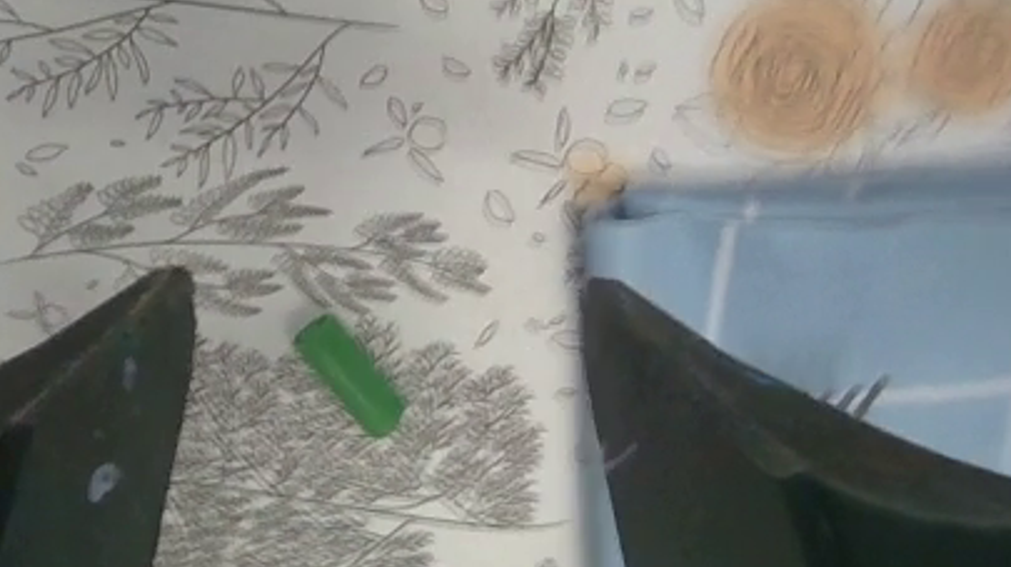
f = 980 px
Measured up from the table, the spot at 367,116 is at 0 millimetres.
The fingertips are 76 millimetres off the table.
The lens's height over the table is 215 millimetres.
